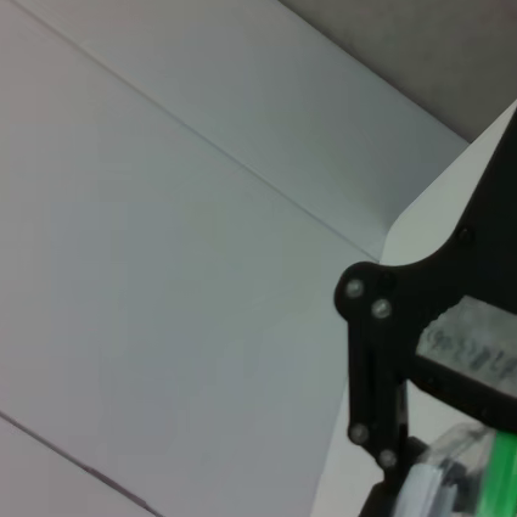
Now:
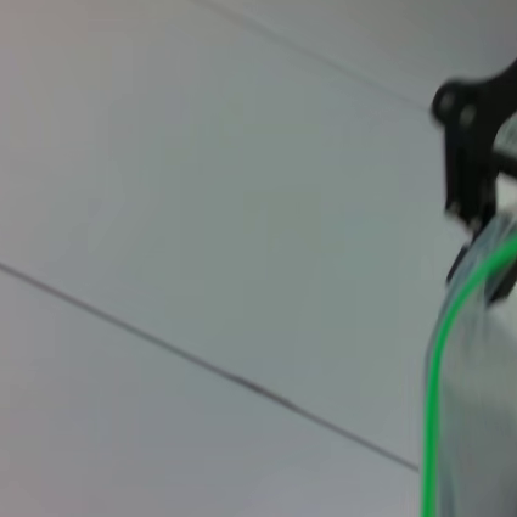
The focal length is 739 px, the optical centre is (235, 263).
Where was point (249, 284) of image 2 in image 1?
[117, 364]
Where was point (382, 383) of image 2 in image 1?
[242, 486]
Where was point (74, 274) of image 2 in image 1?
out of view
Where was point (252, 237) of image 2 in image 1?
[126, 315]
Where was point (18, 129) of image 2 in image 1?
out of view
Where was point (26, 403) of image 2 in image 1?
out of view
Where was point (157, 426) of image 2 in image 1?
out of view
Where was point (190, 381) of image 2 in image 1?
[36, 465]
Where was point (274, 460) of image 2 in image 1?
out of view
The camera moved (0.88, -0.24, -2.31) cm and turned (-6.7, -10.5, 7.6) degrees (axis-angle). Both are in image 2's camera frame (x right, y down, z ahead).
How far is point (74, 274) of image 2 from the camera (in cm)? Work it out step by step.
In image 1: out of view, so can't triangulate
Depth by eye ≈ 52.1 cm
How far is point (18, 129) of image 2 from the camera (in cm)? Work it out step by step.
In image 1: out of view, so can't triangulate
Depth by eye ≈ 56.2 cm
